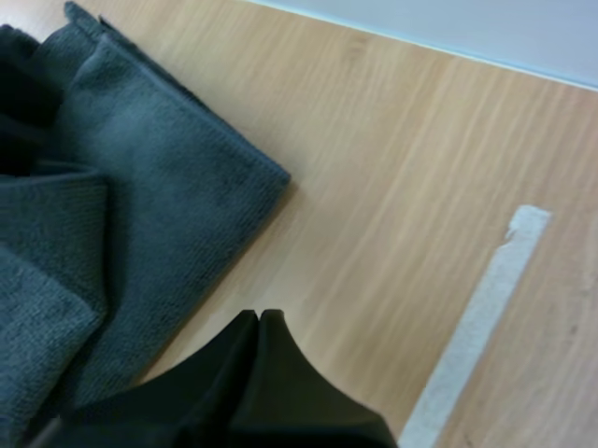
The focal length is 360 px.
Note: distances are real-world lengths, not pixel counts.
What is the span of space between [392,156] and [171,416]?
14.9 cm

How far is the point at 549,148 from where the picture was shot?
0.152 metres

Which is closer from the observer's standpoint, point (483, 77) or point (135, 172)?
point (483, 77)

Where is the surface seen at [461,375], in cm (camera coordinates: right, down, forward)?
(6.3, 5.9, 14.2)

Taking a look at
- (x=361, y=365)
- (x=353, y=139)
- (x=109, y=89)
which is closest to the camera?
(x=361, y=365)

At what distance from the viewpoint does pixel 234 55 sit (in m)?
0.217

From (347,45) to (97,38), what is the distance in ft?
0.524

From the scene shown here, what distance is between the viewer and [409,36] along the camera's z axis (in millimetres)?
183

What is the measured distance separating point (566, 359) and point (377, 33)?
173 millimetres

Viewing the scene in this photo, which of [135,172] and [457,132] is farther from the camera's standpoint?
[135,172]

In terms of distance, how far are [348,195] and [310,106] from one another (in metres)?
0.055

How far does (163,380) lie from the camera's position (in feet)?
0.215

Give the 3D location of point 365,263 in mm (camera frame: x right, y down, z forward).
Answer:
(29, 16, 164)

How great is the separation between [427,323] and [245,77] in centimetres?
16.5

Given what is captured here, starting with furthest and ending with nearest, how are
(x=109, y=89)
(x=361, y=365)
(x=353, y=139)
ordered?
(x=109, y=89) > (x=353, y=139) > (x=361, y=365)

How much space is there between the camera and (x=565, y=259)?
0.141 metres

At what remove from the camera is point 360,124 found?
0.596ft

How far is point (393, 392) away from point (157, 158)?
0.166m

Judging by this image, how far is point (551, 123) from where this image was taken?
155mm

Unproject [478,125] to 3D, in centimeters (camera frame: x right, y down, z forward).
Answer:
(8.1, -4.7, 16.4)

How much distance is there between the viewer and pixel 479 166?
6.28 inches

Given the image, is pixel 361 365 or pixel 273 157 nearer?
pixel 361 365

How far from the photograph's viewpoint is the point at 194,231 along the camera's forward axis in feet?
0.590
